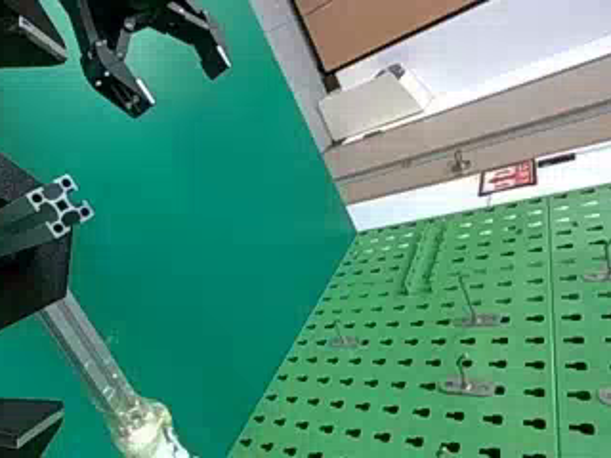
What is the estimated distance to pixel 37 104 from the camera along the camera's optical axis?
57.4 cm

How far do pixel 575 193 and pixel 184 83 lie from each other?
893 mm

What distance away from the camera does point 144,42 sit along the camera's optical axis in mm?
752

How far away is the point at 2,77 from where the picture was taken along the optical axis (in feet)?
1.78

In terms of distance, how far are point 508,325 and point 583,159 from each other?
857 mm

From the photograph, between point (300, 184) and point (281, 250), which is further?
point (300, 184)

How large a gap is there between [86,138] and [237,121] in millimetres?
367

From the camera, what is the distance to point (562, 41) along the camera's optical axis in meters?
2.43

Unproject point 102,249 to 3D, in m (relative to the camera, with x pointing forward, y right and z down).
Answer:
(0.614, -0.315, 0.031)

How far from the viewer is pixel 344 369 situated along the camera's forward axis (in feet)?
2.58

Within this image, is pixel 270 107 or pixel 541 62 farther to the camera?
pixel 541 62

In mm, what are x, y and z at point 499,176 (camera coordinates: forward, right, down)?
(1455, 656, -179)

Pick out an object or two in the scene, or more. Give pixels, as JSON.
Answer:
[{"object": "nut", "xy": [44, 273]}]

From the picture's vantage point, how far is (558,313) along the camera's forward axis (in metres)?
0.69

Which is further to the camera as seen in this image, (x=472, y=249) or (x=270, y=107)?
(x=270, y=107)

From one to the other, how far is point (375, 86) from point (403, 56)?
421 millimetres

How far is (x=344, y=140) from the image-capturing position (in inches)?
113.84

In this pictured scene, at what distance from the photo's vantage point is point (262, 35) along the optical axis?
3.466 feet
